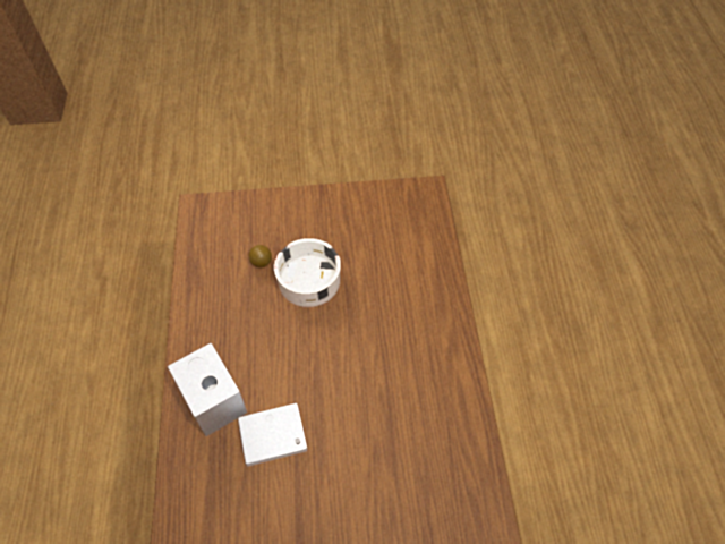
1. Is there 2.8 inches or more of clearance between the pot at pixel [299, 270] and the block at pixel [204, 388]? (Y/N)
Y
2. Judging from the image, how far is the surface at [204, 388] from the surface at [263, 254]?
~10.2 inches
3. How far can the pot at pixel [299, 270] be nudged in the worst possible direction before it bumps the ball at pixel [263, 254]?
~0.8 inches
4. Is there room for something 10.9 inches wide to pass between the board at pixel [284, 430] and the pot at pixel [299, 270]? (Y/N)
N
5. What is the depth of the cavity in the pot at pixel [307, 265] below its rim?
~1.7 inches
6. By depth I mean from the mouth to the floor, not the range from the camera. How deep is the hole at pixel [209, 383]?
~1.3 inches
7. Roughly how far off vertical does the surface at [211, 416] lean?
~0 deg
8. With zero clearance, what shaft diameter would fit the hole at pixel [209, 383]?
~1.0 inches
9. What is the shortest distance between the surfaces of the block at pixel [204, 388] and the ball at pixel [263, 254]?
~7.2 inches
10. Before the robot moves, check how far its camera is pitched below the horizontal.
~56 deg
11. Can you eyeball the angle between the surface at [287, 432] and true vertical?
~90 deg
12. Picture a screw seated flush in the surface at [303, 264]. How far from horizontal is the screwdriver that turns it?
~89 deg
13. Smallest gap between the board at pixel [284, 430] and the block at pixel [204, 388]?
~0.2 inches
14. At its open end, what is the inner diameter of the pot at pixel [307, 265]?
~3.9 inches
